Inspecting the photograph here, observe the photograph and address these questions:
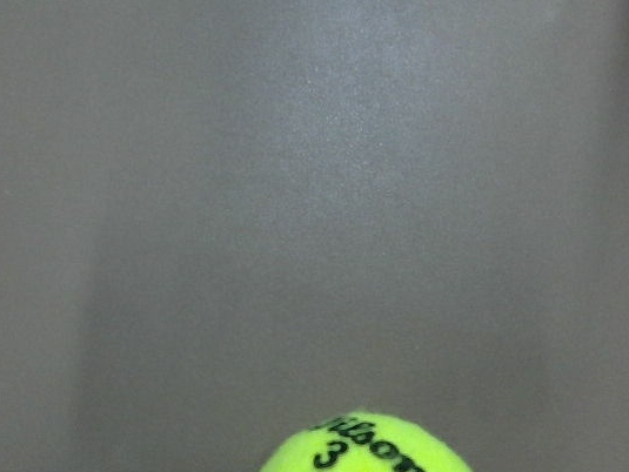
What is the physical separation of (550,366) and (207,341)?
121 mm

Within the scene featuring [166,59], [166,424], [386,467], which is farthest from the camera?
[166,59]

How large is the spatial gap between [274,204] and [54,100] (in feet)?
0.280

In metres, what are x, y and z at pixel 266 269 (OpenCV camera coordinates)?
(-0.017, 0.012, 0.187)

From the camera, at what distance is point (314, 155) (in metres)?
0.196

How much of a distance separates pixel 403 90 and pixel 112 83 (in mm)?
107

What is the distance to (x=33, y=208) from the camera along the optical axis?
18.2 cm

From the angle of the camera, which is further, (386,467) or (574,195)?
(574,195)

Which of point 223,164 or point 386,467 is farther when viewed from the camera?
point 223,164

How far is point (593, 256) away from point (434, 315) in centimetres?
6.5

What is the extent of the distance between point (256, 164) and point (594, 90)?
0.136 meters

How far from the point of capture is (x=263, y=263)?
0.188 m

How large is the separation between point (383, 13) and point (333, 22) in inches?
0.81

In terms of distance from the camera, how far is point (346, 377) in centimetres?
18.4

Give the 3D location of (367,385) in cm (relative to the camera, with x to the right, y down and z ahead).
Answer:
(1.8, 5.1, 18.5)

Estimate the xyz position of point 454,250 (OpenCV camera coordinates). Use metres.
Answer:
(0.050, 0.005, 0.196)

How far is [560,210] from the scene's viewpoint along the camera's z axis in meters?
0.204

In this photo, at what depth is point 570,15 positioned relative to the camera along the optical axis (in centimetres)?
21.9

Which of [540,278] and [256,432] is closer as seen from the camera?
[256,432]

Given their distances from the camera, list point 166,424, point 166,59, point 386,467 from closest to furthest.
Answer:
point 386,467 < point 166,424 < point 166,59

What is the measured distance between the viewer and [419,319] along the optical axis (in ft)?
0.625

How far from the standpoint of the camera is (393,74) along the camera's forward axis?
0.674 ft

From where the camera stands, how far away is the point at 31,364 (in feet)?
0.569
